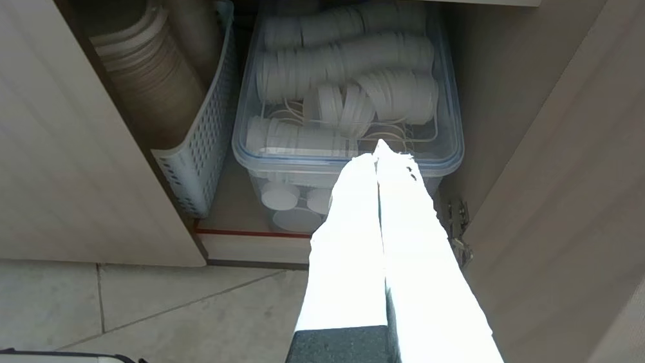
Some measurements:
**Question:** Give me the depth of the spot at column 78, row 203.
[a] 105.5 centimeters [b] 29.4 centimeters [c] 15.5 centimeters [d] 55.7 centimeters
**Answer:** [d] 55.7 centimeters

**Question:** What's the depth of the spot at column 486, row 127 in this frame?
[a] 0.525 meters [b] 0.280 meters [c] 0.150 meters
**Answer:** [a] 0.525 meters

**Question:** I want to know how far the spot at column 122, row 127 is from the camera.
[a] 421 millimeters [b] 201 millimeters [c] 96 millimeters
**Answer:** [a] 421 millimeters

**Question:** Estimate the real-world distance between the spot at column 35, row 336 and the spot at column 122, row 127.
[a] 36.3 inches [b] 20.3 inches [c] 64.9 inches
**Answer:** [b] 20.3 inches

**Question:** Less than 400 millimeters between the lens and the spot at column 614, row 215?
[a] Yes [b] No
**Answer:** [a] Yes

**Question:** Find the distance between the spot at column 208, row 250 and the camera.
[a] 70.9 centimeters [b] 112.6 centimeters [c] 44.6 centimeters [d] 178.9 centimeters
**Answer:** [a] 70.9 centimeters

